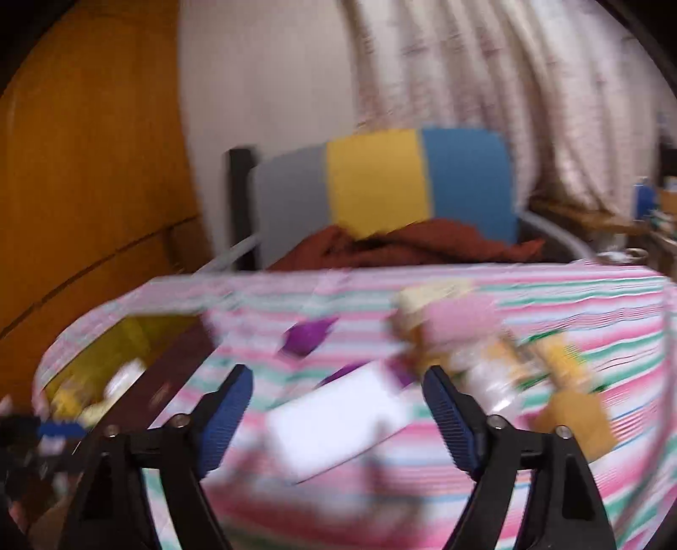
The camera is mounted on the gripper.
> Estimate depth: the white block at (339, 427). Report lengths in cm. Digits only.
16.7
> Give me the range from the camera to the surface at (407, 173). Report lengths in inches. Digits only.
34.4
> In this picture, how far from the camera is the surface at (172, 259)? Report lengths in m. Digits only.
1.146
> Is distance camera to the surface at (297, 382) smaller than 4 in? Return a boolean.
false
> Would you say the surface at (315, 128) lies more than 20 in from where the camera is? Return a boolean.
true
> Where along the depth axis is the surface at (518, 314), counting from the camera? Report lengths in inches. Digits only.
11.3
